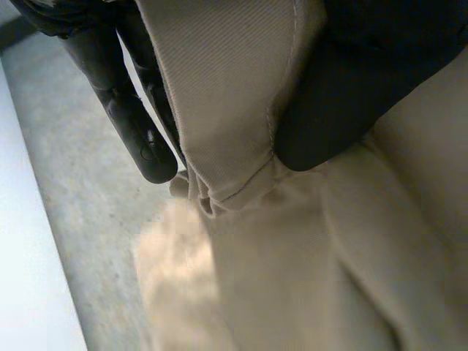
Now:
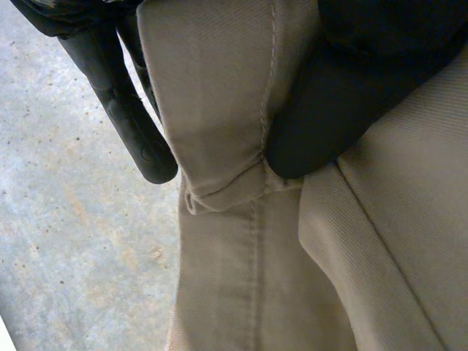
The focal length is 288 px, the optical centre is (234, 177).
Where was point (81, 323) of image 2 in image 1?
out of view
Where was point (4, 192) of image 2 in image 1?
[117, 276]
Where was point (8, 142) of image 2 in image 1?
[120, 224]
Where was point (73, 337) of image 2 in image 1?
out of view
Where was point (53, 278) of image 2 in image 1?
out of view
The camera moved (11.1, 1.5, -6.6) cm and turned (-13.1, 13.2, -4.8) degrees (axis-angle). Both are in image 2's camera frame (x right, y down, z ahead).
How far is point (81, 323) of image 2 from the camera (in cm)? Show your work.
Same point in image 1: out of view, so can't triangulate
Depth by eye ≈ 59.1 cm
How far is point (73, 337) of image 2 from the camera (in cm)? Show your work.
Same point in image 1: out of view, so can't triangulate
Depth by eye ≈ 58.5 cm
